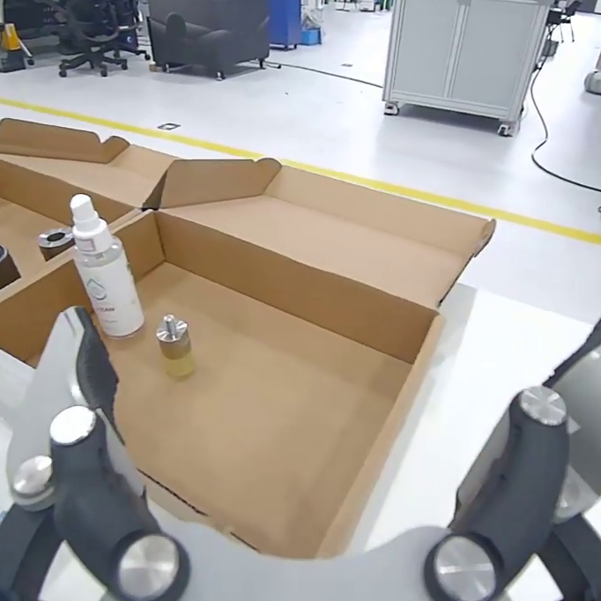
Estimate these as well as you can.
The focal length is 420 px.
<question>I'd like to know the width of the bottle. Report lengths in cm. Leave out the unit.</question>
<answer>4.0</answer>
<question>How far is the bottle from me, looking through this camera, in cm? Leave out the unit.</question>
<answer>35.0</answer>
